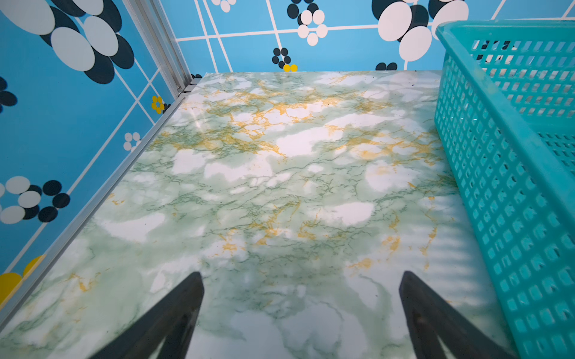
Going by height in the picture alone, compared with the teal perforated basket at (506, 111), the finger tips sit lower.
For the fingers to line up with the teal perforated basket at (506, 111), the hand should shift 12.6 centimetres to the right.
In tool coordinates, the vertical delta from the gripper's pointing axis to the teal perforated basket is 6.3 centimetres up.
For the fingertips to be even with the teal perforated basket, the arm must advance 6.0 centimetres.
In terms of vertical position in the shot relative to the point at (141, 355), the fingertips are further up.
